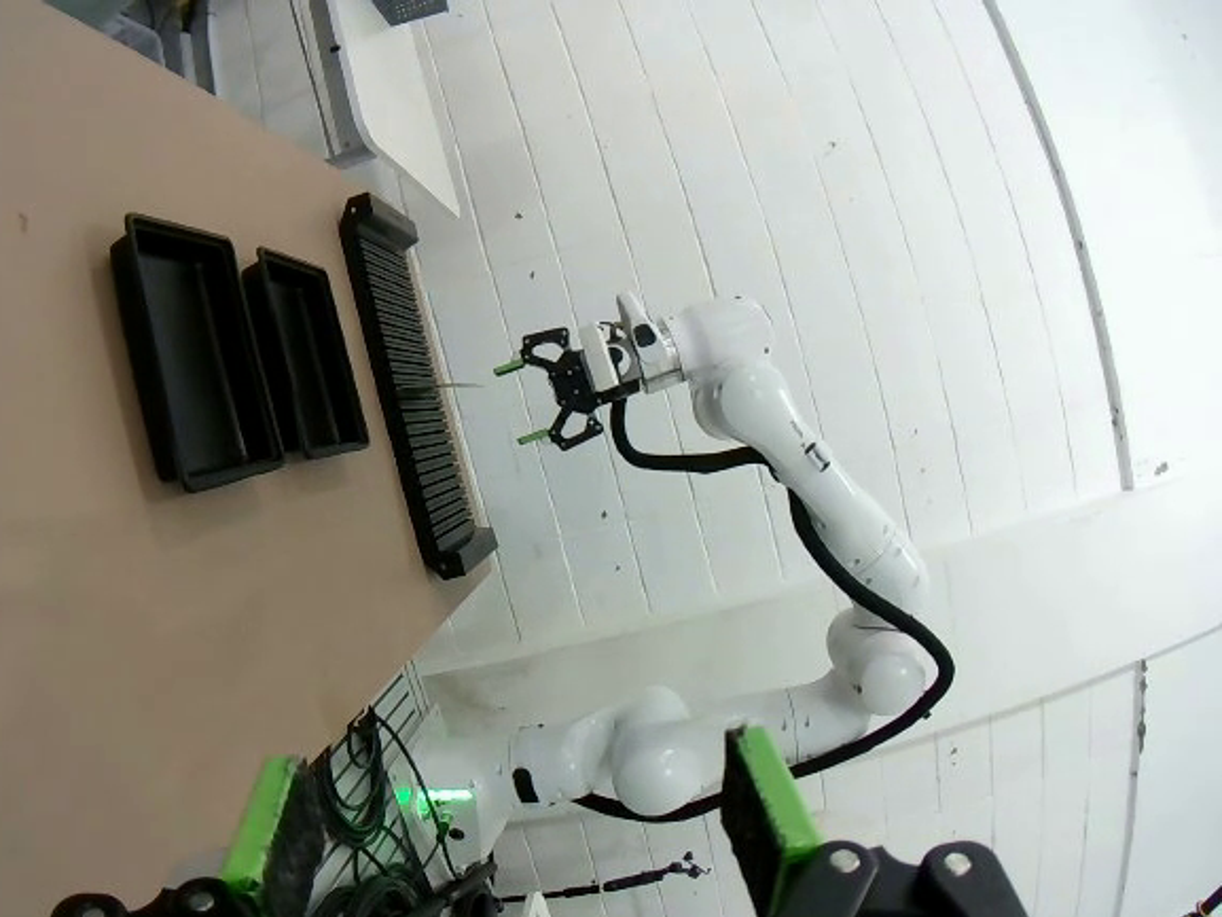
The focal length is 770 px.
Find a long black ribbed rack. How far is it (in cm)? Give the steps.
Location: (378, 234)
Edge pixels: (367, 196), (464, 573)
Span in pixels = √((464 - 367)² + (573 - 196)²) = 389 px
Physical span ≈ 47.5 cm
Depth = focal length × physical span / span in pixels = 770 × 47.5 / 389 = 94.0 cm
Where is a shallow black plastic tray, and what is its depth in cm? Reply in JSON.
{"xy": [178, 295], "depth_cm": 50.7}
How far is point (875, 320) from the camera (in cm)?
189.8
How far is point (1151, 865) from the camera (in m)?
1.874
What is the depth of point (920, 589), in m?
0.877
